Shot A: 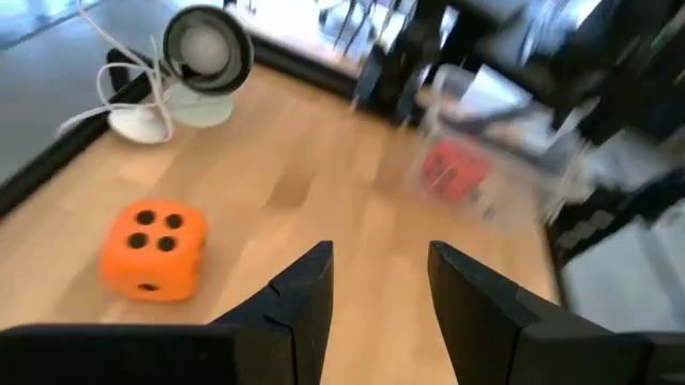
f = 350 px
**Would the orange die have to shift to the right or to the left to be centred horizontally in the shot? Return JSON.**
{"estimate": "right"}

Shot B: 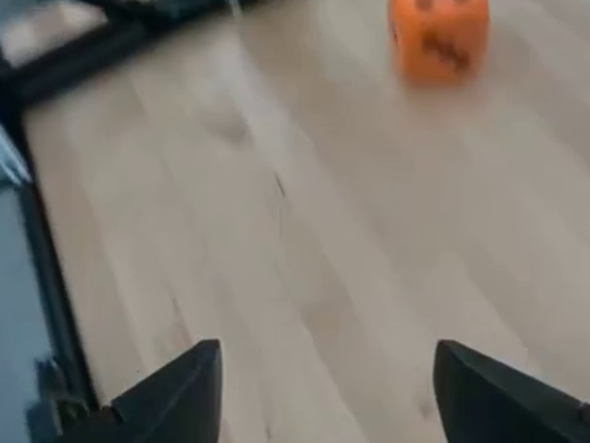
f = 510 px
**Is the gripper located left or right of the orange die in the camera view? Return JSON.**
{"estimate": "left"}

